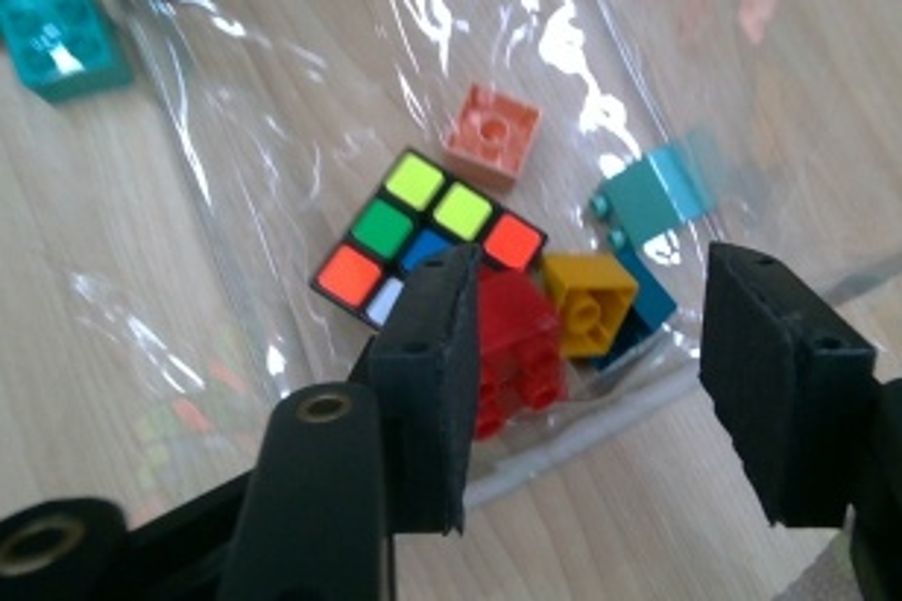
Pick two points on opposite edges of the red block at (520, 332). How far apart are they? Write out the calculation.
Actual span ~ 4.2 cm
Edges: (519, 412), (522, 272)
Span in pixels = sqrt((522 - 519)**2 + (412 - 272)**2) = 140 px
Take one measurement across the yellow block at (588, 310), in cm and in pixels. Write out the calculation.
Actual span ~ 3.6 cm
Edges: (588, 253), (588, 356)
Span in pixels = 356 - 253 = 103 px
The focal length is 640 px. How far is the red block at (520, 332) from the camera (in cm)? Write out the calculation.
Distance from the camera = focal length * actual span / span in pixels = 640 * 4.2 / 140 = 19.2 cm
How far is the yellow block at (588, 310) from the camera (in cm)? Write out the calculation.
Distance from the camera = focal length * actual span / span in pixels = 640 * 3.6 / 103 = 22.4 cm
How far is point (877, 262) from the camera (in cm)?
29.1
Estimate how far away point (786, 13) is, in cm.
31.4
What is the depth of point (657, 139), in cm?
28.6
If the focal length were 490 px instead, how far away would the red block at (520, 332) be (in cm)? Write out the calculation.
Distance from the camera = focal length * actual span / span in pixels = 490 * 4.2 / 140 = 14.7 cm
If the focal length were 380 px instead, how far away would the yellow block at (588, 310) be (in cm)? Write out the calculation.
Distance from the camera = focal length * actual span / span in pixels = 380 * 3.6 / 103 = 13.3 cm
